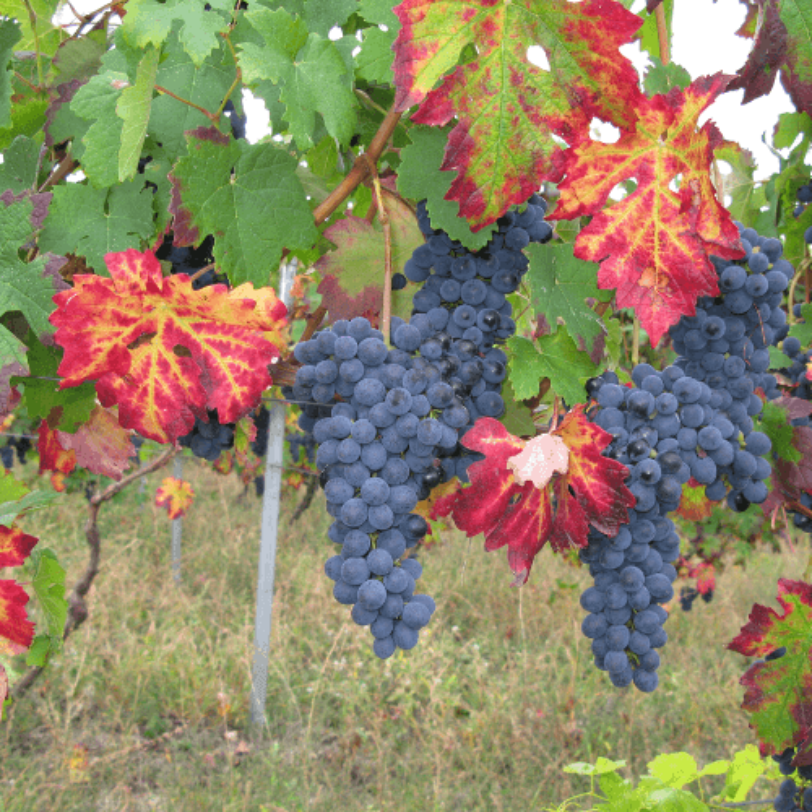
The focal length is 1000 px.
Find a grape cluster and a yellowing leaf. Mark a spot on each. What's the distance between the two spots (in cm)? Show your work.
Grape cluster: pixel (377, 466), depth ≈ 53.8 cm
Yellowing leaf: pixel (166, 345), depth ≈ 53.3 cm
Offset in the image plane ≈ 13.0 cm
Depth offset = 53.8 - 53.3 = 0.5 cm
Straight-line distance = sqrt(offset in the image plane^2 + depth offset^2) = sqrt(13.0^2 + 0.5^2) = 13.0 cm
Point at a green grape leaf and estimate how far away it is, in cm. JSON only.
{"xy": [241, 203], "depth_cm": 56.7}
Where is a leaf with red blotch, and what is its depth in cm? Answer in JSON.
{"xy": [655, 213], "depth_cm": 52.8}
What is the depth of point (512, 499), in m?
0.537
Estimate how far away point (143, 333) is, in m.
0.541
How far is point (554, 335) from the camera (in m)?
0.599
